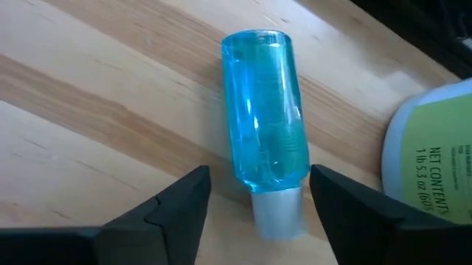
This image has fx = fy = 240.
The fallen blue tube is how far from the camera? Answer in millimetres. around 83 millimeters
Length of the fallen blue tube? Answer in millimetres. around 81 millimeters
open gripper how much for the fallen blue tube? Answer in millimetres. around 28 millimeters
